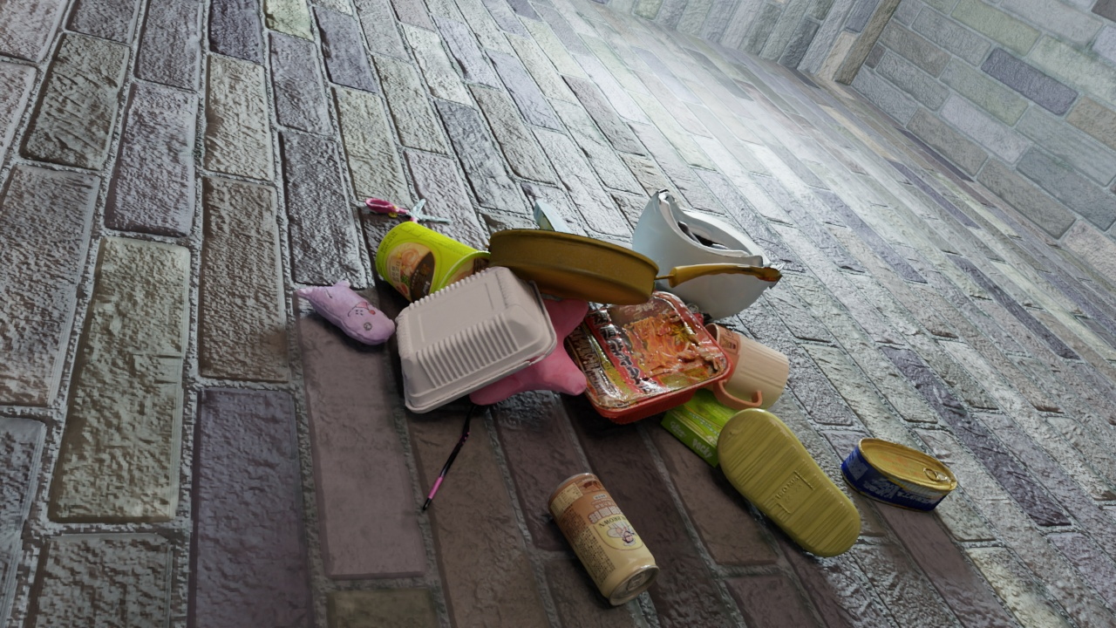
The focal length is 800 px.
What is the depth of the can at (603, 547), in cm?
76.0
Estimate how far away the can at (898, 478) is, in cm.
105.1
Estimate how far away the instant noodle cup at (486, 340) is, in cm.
85.3
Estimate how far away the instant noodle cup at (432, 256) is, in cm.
97.7
